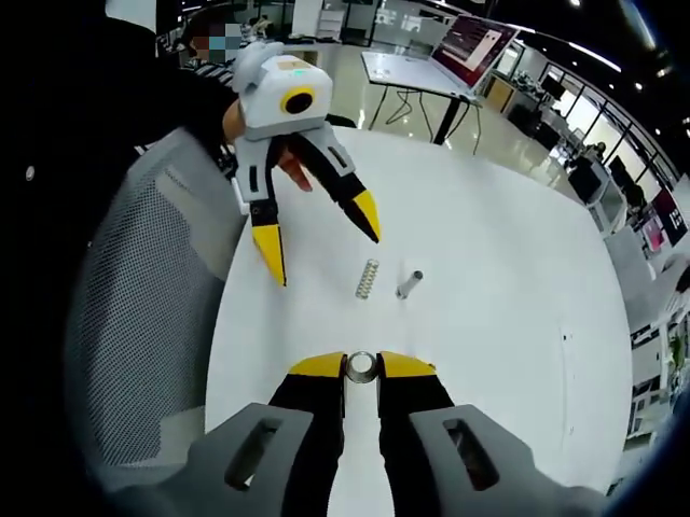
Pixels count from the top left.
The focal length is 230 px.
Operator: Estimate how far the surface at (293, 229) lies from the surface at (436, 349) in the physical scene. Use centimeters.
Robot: 25.1
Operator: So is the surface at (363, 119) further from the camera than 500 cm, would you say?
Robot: no
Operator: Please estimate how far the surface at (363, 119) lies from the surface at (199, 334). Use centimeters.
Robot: 231.2
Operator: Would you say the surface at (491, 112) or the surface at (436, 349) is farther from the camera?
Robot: surface at (491, 112)
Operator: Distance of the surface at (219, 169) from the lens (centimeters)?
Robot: 26.9
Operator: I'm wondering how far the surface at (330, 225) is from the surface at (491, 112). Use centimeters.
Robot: 504.4
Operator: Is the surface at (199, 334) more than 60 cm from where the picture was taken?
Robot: no
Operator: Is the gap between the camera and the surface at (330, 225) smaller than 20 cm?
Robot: no
